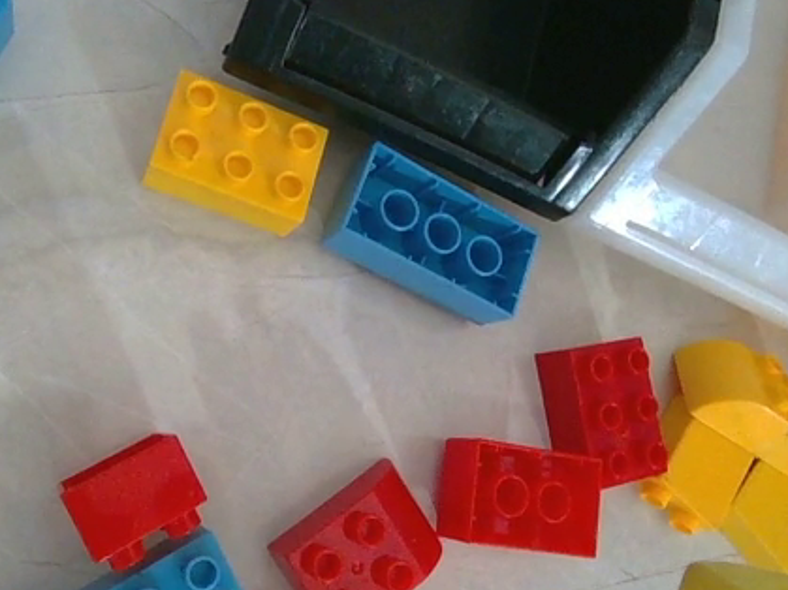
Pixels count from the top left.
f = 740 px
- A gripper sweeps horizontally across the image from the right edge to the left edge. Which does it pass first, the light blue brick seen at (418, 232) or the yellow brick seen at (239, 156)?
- the light blue brick
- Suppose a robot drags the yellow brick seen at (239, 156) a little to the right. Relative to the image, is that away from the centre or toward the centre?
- toward the centre
